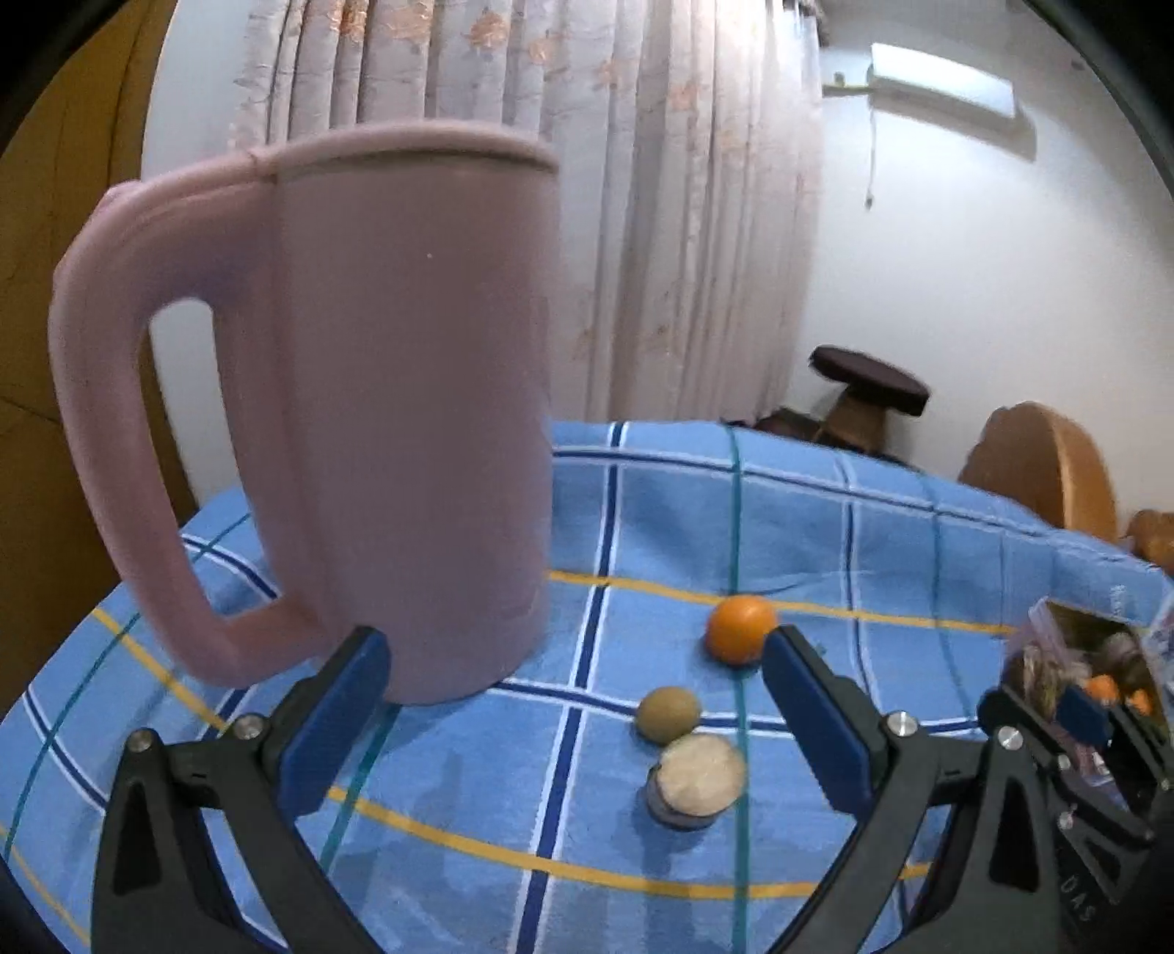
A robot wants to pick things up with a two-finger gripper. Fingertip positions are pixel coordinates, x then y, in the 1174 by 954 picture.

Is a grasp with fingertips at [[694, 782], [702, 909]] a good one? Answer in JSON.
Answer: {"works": false, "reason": "finger_hits_object"}

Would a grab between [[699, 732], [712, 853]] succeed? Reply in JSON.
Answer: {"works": true}

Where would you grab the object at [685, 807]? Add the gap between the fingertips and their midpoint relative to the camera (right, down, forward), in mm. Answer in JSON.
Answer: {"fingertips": [[633, 752], [743, 829]], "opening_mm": 56, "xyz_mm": [44, 112, 143]}

